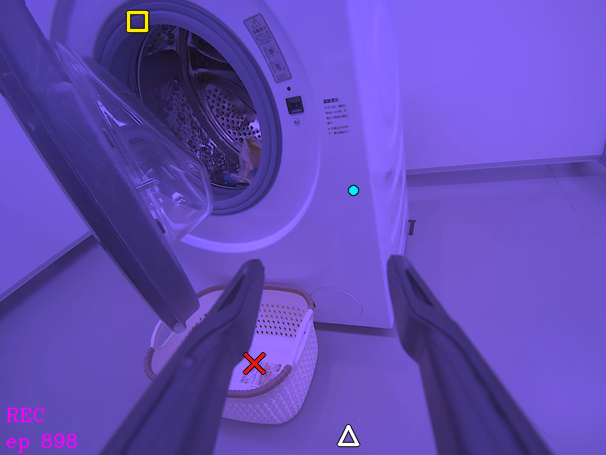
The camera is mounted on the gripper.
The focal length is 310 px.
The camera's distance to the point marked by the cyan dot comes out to 0.442 m.
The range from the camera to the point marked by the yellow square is 0.422 m.
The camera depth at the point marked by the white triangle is 0.484 m.
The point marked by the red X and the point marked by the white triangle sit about 0.230 m from each other.
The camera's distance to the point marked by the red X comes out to 0.629 m.
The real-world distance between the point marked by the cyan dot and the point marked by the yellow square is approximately 0.371 m.
